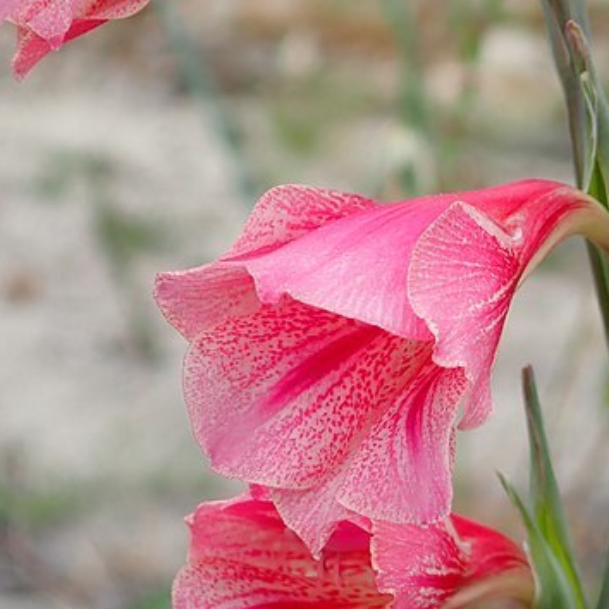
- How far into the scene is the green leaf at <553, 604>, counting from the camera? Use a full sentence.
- The camera depth at the green leaf at <553, 604> is 40.9 cm.
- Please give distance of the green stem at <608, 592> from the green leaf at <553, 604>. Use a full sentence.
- The distance separating the green stem at <608, 592> and the green leaf at <553, 604> is roughly 1.0 cm.
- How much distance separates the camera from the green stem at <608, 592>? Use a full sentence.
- In camera coordinates, the green stem at <608, 592> has a depth of 40.8 cm.
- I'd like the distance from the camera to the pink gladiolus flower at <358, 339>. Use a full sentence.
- The z-distance from the camera to the pink gladiolus flower at <358, 339> is 36.0 cm.
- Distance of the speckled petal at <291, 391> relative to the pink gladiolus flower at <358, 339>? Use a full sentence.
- The pink gladiolus flower at <358, 339> and the speckled petal at <291, 391> sit about 1.3 cm from each other.
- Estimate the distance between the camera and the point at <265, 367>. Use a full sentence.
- Seen from the camera, the point at <265, 367> lies at a depth of 36.0 cm.
